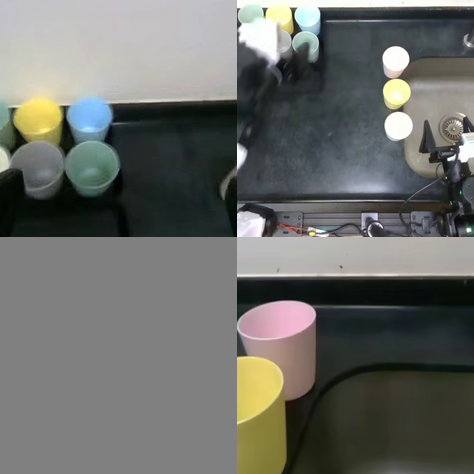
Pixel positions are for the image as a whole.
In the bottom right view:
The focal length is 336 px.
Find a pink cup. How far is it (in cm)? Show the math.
Pixel: (278, 344)
Edges: (245, 350), (316, 350)
Span in pixels = 316 − 245 = 71 px
Real span ≈ 6.6 cm
Depth = focal length × real span / span in pixels = 336 × 6.6 / 71 = 31.2 cm
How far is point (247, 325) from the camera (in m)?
0.335
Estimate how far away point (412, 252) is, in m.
0.476
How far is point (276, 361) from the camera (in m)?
0.305
